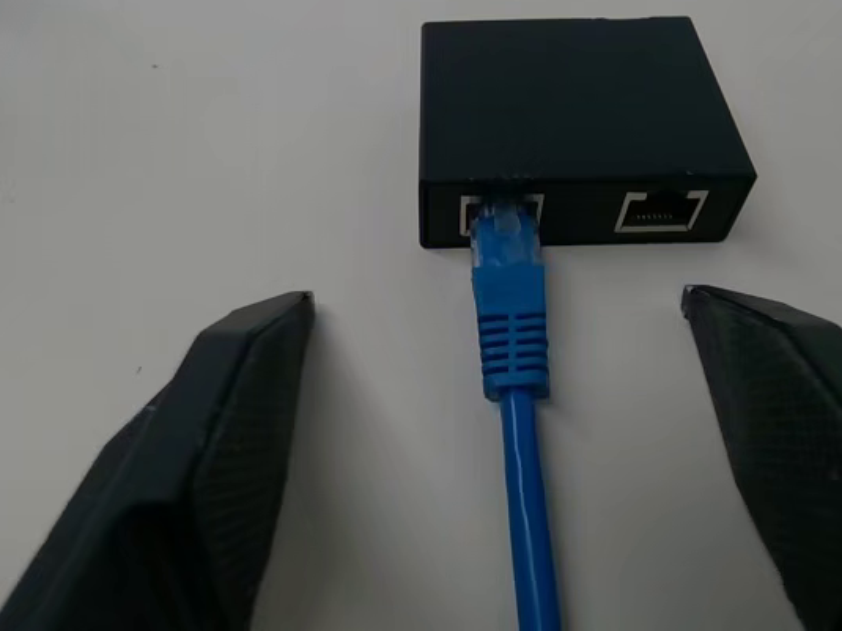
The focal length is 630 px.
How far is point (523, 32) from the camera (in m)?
0.12
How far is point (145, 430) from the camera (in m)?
0.06
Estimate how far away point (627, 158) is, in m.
0.10
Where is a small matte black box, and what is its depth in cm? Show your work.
Pixel: (597, 120)
Edges: (421, 135), (736, 128)
Size in the image = √((736 − 421)² + (135 − 128)²) = 315 px
True size ≈ 5.2 cm
Distance = focal length × true size ÷ size in the image = 630 × 5.2 ÷ 315 = 10.4 cm
